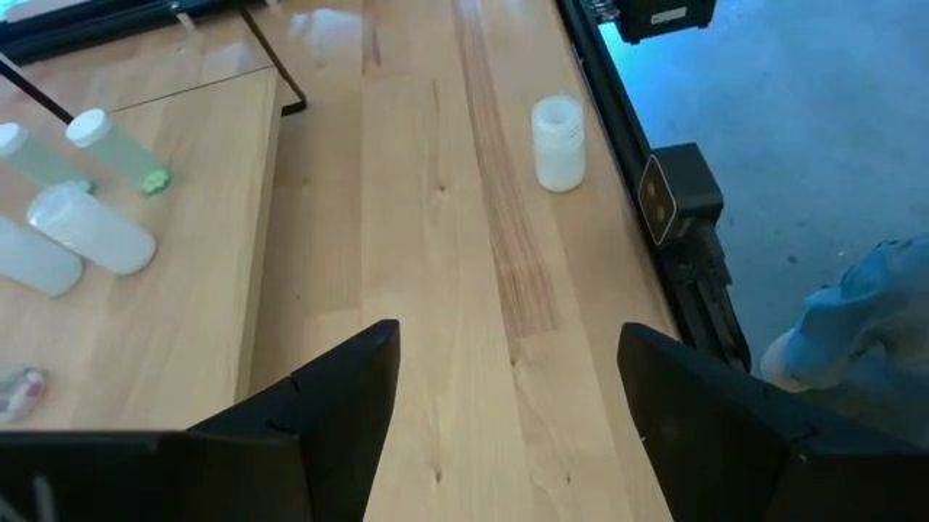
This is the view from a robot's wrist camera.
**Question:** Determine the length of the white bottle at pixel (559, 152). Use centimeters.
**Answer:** 6.5 cm

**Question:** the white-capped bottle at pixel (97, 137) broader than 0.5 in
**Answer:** yes

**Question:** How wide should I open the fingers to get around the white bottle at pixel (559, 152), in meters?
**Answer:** 0.031 m

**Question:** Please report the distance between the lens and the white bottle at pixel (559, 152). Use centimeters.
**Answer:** 29.8 cm

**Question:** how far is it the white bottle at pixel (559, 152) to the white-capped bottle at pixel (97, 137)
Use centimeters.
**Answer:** 30.3 cm

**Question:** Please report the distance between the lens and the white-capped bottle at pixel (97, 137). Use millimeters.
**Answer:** 307 mm

